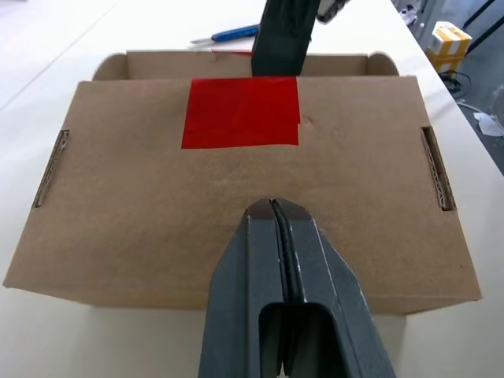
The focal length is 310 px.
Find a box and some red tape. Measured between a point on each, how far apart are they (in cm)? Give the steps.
Box: pixel (147, 188), depth ≈ 11.4 cm
Red tape: pixel (242, 112), depth ≈ 13.0 cm
Gap across the image ≈ 4.7 cm
Depth gap = 13.0 - 11.4 = 1.6 cm
Distance = √(gap across the image² + depth gap²) = √(4.7² + 1.6²) = 5.0 cm
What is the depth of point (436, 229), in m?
0.105
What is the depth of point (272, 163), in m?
0.117
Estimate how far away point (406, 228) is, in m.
0.105
